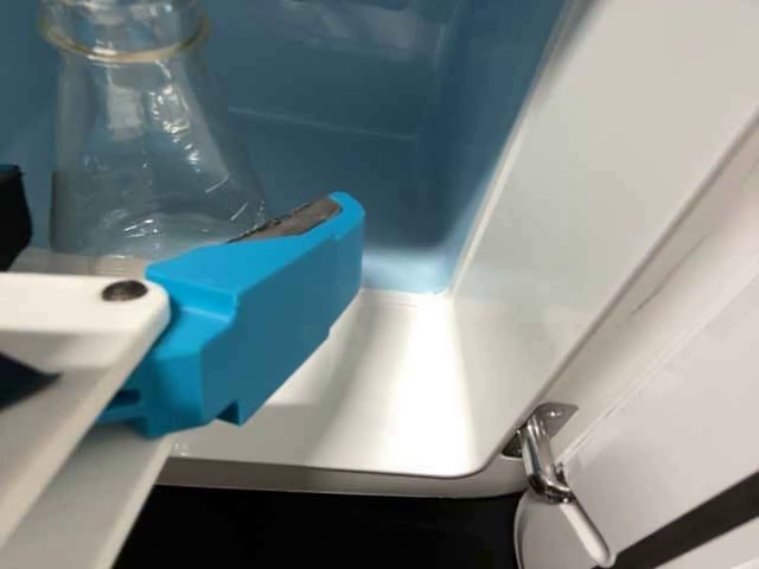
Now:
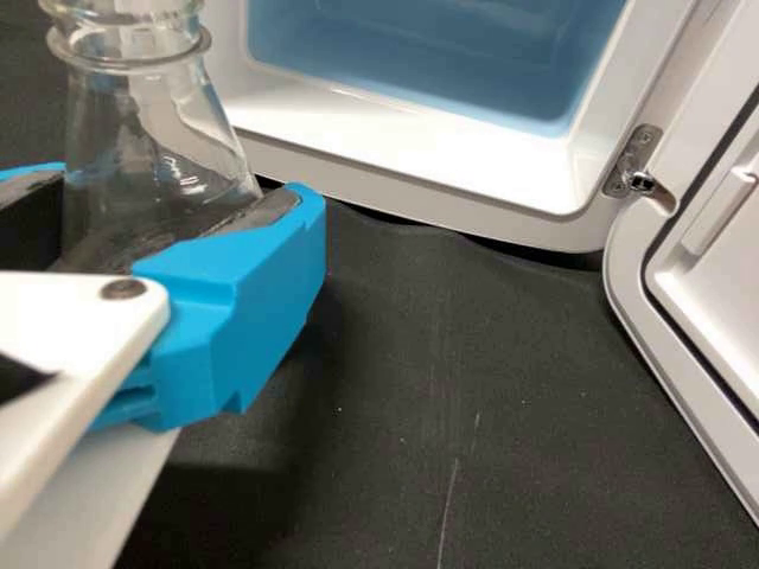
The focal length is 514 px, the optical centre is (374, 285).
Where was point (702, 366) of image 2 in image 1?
out of view
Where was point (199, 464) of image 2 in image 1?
out of view
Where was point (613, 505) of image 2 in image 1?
out of view
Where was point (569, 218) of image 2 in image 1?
[462, 477]
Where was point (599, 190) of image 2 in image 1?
[499, 453]
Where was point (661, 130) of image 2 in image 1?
[575, 409]
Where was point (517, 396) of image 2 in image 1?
out of view
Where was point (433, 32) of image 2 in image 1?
[264, 101]
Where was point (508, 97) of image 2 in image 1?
[370, 211]
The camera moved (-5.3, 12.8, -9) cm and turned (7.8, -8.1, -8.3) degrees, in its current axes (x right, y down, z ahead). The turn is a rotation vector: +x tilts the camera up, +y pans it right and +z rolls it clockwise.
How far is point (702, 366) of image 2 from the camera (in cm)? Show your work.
Same point in image 1: out of view, so can't triangulate
Estimated depth ≈ 19.3 cm
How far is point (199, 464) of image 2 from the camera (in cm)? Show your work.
Same point in image 1: out of view, so can't triangulate
Estimated depth ≈ 16.0 cm
